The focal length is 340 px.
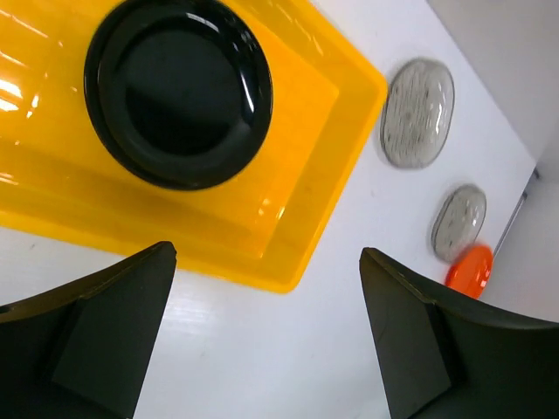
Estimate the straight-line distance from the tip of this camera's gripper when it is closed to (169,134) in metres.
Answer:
0.172

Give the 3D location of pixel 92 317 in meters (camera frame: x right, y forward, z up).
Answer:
(-0.048, 0.087, -0.027)

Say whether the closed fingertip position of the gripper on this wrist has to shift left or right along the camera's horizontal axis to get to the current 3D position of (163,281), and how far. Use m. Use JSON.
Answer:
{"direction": "left", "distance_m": 0.041}

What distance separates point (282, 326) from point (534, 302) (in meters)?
0.634

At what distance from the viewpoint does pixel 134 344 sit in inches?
4.41

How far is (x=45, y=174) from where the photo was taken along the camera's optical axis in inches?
10.39

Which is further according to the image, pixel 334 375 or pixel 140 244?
pixel 334 375

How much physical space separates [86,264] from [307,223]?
8.41 inches

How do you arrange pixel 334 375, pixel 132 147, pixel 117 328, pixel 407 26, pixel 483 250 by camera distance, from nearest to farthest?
pixel 117 328, pixel 132 147, pixel 407 26, pixel 334 375, pixel 483 250

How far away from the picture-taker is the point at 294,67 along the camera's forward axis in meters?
0.352

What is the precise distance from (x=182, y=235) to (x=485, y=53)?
47.5 centimetres

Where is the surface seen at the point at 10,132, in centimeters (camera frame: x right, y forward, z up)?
(-19.4, 24.5, 5.8)

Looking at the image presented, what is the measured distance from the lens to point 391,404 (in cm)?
10.8

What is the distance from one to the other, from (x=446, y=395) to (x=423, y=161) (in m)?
0.476

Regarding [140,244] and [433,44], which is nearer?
[140,244]

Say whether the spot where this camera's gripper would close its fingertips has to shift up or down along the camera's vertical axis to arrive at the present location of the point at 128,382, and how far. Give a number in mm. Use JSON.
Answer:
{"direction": "down", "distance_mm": 38}

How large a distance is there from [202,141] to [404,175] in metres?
0.331

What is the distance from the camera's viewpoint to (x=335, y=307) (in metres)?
0.510

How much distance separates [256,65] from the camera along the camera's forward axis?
0.284 meters

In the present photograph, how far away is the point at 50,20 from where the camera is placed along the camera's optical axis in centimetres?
23.9

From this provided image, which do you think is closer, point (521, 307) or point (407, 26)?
point (407, 26)

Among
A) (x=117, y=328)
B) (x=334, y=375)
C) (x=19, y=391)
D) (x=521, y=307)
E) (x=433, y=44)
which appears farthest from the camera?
(x=521, y=307)

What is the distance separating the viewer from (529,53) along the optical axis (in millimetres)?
438

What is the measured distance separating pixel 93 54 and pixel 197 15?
81 mm

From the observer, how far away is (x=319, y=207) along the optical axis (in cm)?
36.3

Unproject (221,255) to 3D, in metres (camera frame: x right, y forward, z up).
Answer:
(-0.060, 0.354, -0.044)

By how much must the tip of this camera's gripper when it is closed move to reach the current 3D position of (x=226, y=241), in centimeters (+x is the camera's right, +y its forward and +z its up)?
(-5.1, 22.2, -1.4)
